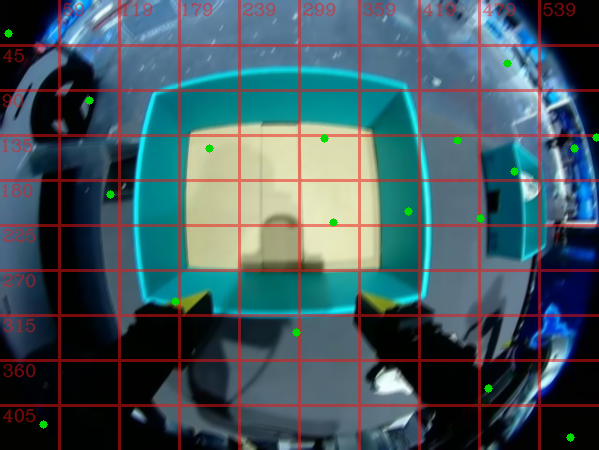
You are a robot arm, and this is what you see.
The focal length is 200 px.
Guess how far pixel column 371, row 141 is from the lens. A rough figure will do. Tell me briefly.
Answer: Its depth is about 34 centimetres.
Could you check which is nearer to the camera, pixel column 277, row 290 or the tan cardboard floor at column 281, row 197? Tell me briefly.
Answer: Pixel column 277, row 290 is nearer.
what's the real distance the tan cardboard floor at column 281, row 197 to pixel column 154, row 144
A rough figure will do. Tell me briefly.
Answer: Just about 22 centimetres.
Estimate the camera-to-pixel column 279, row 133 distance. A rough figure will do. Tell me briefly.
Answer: I'd estimate 33 centimetres.
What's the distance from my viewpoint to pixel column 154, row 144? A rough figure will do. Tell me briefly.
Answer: Roughly 22 centimetres from the viewpoint.
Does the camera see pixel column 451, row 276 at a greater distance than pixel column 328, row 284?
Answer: Yes
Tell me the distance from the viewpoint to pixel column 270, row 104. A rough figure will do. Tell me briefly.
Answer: It's roughly 27 centimetres from the lens.
